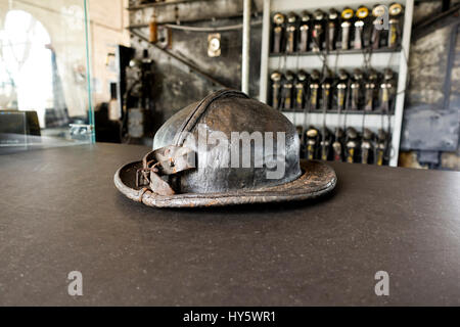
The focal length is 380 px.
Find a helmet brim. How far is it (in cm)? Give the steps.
Location: (283, 192)
Edges: (122, 192), (334, 186)
Apparent span = √((334 - 122)² + (192 - 186)²) = 212 px
True span ≈ 29.5 cm
Distance from the camera = focal length × true span / apparent span = 380 × 29.5 / 212 = 52.9 cm
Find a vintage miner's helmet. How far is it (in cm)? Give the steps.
Location: (225, 157)
Edges: (117, 172), (327, 166)
Apparent span = √((327 - 117)² + (172 - 166)²) = 210 px
True span ≈ 29.0 cm
Distance from the camera = focal length × true span / apparent span = 380 × 29.0 / 210 = 52.5 cm
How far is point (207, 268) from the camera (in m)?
0.369
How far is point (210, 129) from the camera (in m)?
0.512
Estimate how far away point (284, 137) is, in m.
0.561
